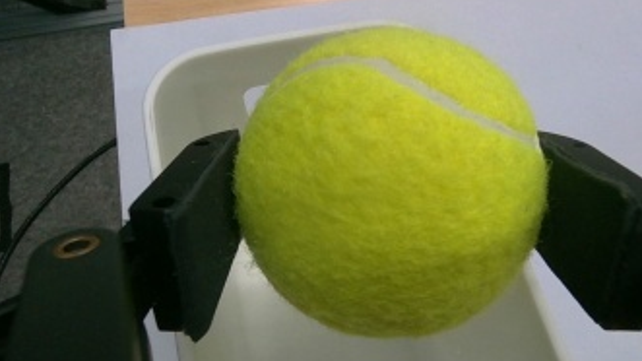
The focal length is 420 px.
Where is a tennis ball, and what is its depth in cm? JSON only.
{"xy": [388, 179], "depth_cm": 7.6}
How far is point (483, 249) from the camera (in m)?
0.081
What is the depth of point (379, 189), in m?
0.077
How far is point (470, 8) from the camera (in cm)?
28.4
